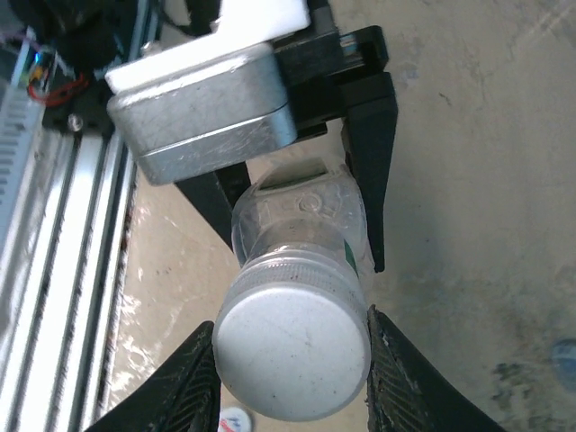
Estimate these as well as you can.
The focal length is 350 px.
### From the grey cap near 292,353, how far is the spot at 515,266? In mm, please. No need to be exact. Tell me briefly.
~411 mm

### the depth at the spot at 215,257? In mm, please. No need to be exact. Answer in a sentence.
I'd say 359 mm.

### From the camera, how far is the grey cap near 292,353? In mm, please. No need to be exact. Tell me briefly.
Depth: 81 mm.

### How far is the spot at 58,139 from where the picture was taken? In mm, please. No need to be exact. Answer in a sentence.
I'd say 375 mm.

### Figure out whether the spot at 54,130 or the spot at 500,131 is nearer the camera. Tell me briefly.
the spot at 54,130

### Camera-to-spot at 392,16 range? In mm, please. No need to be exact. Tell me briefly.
497 mm.

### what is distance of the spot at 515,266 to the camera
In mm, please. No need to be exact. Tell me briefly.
399 mm, roughly.

